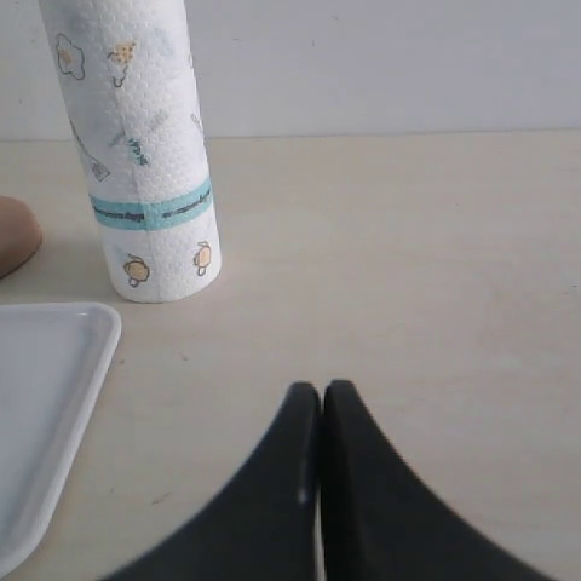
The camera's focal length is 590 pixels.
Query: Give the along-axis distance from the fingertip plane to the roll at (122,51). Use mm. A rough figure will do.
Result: Looks like 254 mm.
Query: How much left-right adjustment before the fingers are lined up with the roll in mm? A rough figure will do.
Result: My estimate is 109 mm to the left.
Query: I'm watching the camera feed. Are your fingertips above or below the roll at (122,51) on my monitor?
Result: The fingertips appear below the roll at (122,51) in the shot.
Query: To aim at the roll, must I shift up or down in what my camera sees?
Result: Camera frame says up.
